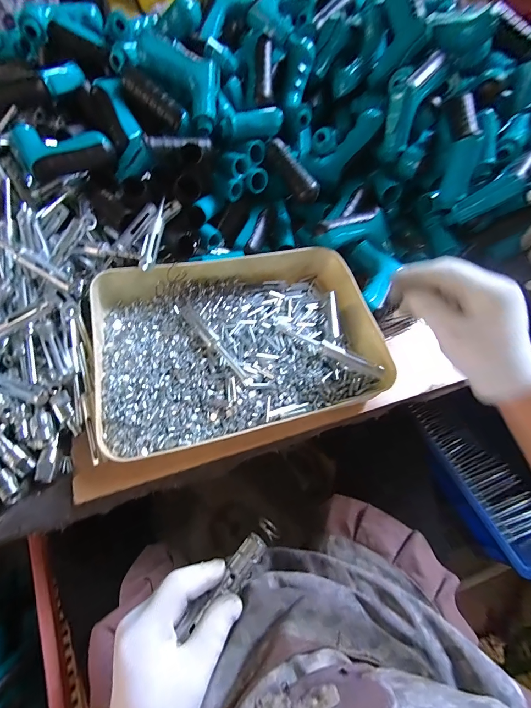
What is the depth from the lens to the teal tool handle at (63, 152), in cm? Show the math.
Opposite edges: (9, 144), (116, 156)
True span parallel to the image plane ≈ 14.2 cm
Span in pixels = sqrt((116 - 9)^2 + (156 - 144)^2) = 108 px
Focal length ≈ 310 px
Depth = focal length * true span / span in pixels = 310 * 14.2 / 108 = 40.8 cm
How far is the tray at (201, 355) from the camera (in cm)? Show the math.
Opposite edges: (94, 387), (389, 355)
True span parallel to the image plane ≈ 35.8 cm
Span in pixels = sqrt((389 - 94)^2 + (387 - 355)^2) = 297 px
Depth = focal length * true span / span in pixels = 310 * 35.8 / 297 = 37.4 cm
